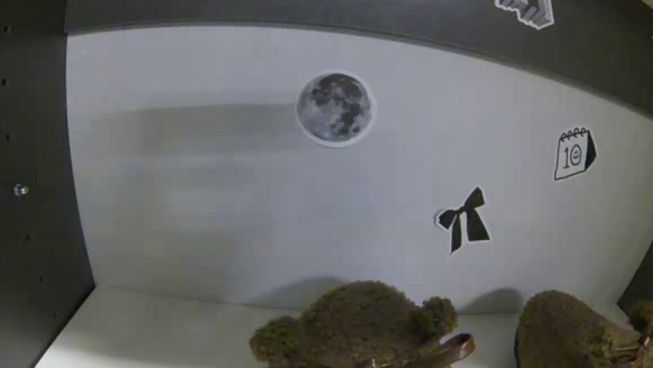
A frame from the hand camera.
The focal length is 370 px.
Distance from the surface at <388, 244> to the surface at <453, 34>? Report lengths in centimeters. Tell me briefly.
Roughly 14.8 centimeters.

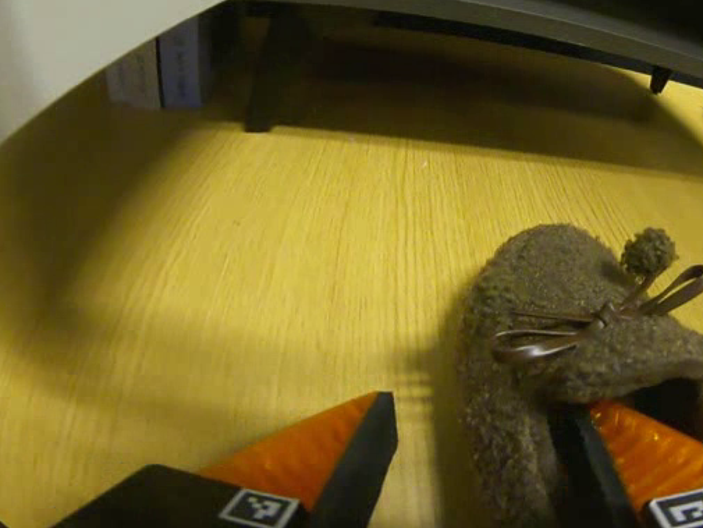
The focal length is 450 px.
Distance from the brown fuzzy shoe seen at <592, 343> to the surface at <428, 117>? Report lengths in centimeters. Tell me briefly.
Roughly 28.5 centimeters.

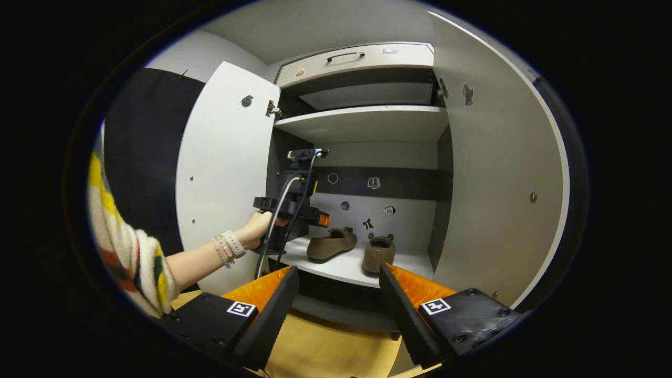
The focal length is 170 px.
Distance from the surface at <338, 99> to the surface at <305, 300>? Report lengths in centimeters. Tell me briefly.
Roughly 85.0 centimeters.

